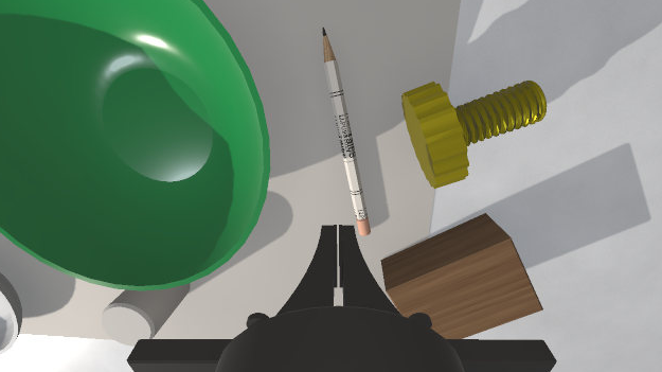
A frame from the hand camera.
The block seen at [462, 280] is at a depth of 155 millimetres.
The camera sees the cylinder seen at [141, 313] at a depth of 166 millimetres.
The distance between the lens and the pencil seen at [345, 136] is 158 millimetres.
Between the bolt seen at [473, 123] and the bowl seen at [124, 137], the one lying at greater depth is the bowl.
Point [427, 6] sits 141 millimetres from the camera.
